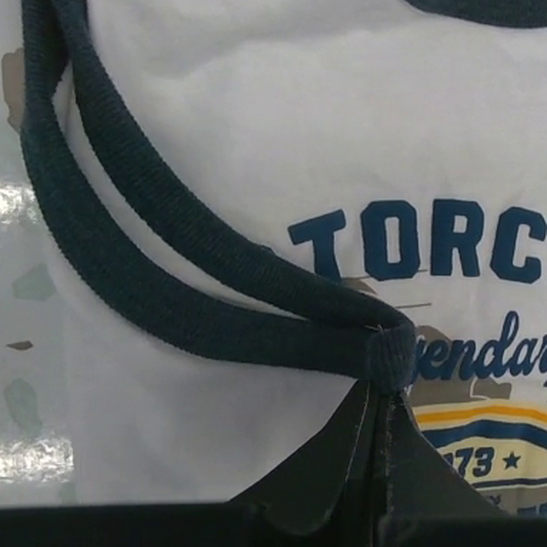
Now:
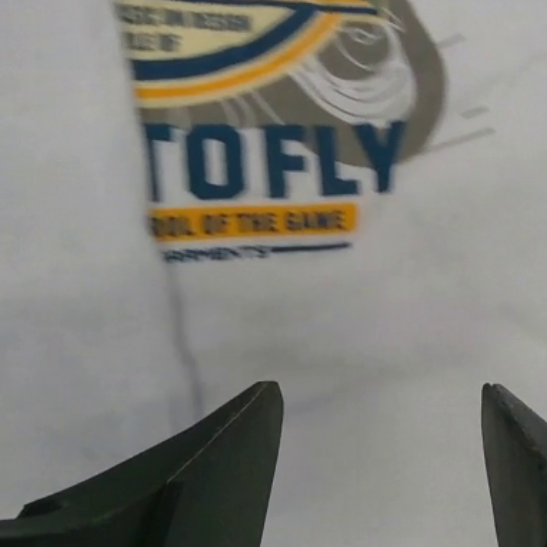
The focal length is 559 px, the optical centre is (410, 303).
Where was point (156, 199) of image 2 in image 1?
out of view
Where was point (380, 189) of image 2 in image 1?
out of view
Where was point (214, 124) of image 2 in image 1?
out of view
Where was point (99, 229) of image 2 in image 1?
out of view
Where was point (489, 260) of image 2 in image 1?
out of view
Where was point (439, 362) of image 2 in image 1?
out of view
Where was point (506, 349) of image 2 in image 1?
out of view
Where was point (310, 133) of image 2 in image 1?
out of view
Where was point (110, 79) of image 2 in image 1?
out of view
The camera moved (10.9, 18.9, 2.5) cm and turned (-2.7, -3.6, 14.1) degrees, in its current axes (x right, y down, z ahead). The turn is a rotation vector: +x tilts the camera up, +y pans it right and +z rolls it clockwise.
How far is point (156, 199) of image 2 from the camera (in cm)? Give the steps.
Same point in image 1: out of view, so can't triangulate
Depth by eye ~ 18.8 cm
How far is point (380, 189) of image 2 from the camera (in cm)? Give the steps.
Same point in image 1: out of view, so can't triangulate
Depth by eye ~ 21.5 cm
